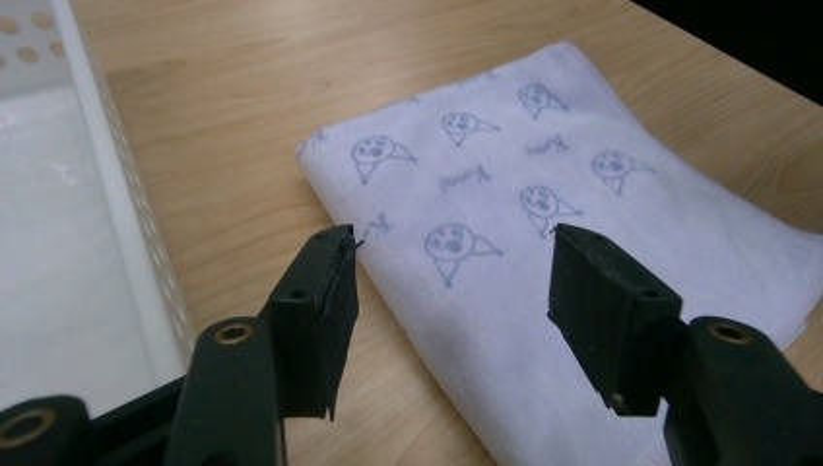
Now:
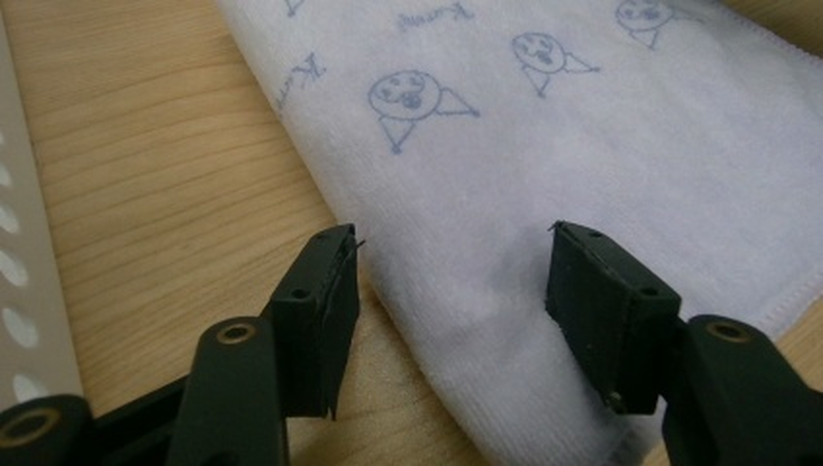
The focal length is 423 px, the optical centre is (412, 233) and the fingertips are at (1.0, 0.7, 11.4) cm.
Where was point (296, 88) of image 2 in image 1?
[371, 238]
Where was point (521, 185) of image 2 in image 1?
[533, 302]
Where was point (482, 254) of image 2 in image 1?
[510, 357]
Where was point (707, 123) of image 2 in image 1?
[660, 254]
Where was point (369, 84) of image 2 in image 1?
[425, 236]
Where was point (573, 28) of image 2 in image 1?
[562, 179]
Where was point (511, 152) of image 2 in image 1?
[526, 279]
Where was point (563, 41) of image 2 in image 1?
[556, 191]
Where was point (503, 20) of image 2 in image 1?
[512, 179]
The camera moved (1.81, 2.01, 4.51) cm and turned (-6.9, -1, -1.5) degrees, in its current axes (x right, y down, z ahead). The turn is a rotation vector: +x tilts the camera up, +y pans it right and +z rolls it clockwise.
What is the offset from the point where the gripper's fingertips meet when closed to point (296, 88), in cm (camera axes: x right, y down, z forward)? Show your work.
Match in image 1: (371, 238)
Lens distortion: small
Corrected for the turn = (371, 238) rotated by (6.9, 1, 1.5) degrees = (379, 186)
Parallax in y = 186 - 88 = 98 px
Pixels from centre = 186 - 233 = -47 px
Depth = (focal length * move down - pixels from centre * move ahead) / parallax = (423 * 2.01 - (-47) * 4.51) / 98 = (850.23 - (-211.97)) / 98 = 1062.2 / 98 = 10.8 cm
Right of the camera = (x - centre x) * depth / focal length = (296 - 412) * 10.8 / 423 = -3.0 cm
Down from the camera = (y - centre y) * depth / focal length = (88 - 233) * 10.8 / 423 = -3.7 cm
Offset = (right, down, depth) - fingertips = (-3.0, -3.7, 10.8) - (1.0, 0.7, 11.4) = (-4.0, -4.4, -0.6) cm
Between the fingers? no
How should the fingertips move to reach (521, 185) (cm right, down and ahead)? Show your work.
Match in image 1: (533, 302)
Lens distortion: small
Corrected for the turn = (533, 302) rotated by (6.9, 1, 1.5) degrees = (538, 254)
Parallax in y = 254 - 185 = 69 px
Pixels from centre = 254 - 233 = 21 px
Depth = (focal length * move down - pixels from centre * move ahead) / parallax = (423 * 2.01 - 21 * 4.51) / 69 = (850.23 - 94.71) / 69 = 755.52 / 69 = 10.9 cm
Right of the camera = (x - centre x) * depth / focal length = (521 - 412) * 10.9 / 423 = 2.8 cm
Down from the camera = (y - centre y) * depth / focal length = (185 - 233) * 10.9 / 423 = -1.2 cm
Offset = (right, down, depth) - fingertips = (2.8, -1.2, 10.9) - (1.0, 0.7, 11.4) = (1.8, -1.9, -0.5) cm
Between the fingers? no
